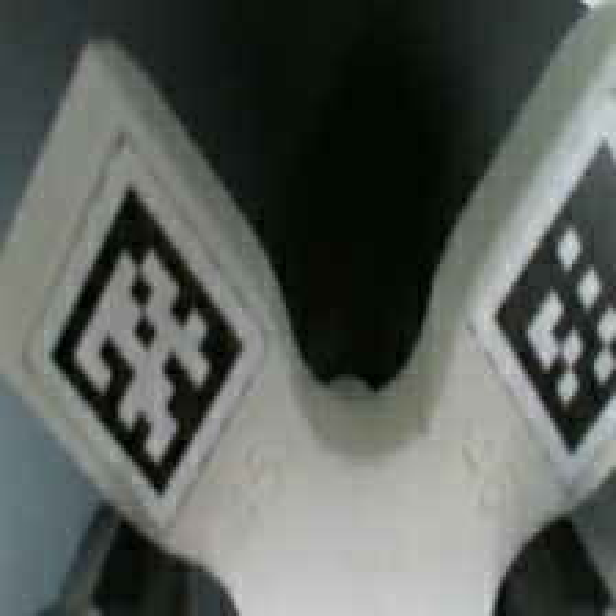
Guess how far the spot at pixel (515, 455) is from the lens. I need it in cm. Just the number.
6.2
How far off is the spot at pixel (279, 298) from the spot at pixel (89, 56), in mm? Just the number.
33
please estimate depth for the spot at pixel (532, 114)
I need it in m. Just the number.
0.061
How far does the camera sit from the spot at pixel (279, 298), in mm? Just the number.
70
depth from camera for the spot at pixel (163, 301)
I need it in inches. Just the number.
2.5
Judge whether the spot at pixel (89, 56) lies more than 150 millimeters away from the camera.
no
